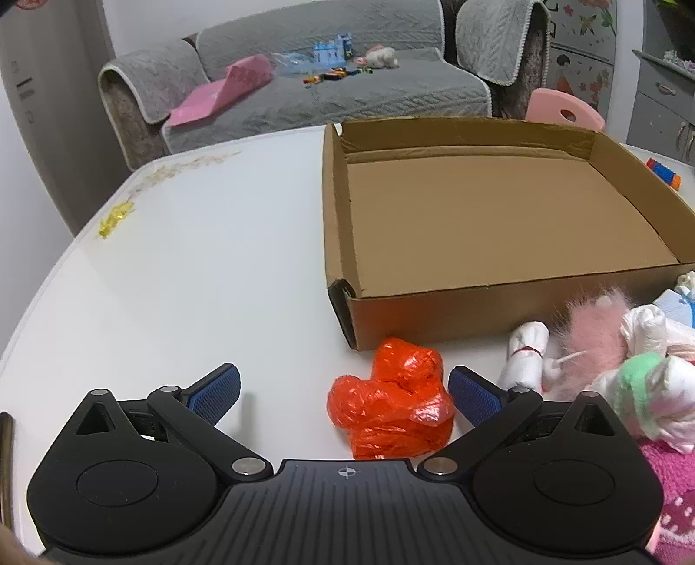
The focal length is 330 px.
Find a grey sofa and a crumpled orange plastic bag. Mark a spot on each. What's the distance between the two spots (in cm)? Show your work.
Grey sofa: at (326, 87), depth ≈ 94.3 cm
Crumpled orange plastic bag: at (391, 404), depth ≈ 12.2 cm
Gap in the image plane ≈ 75.5 cm
Depth gap = 94.3 - 12.2 = 82.1 cm
Straight-line distance = √(gap in the image plane² + depth gap²) = √(75.5² + 82.1²) = 111.5 cm
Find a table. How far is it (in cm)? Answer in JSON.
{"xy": [196, 283], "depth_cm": 23.5}
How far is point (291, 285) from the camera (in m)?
0.220
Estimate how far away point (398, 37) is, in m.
1.119
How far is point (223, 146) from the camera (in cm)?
44.0
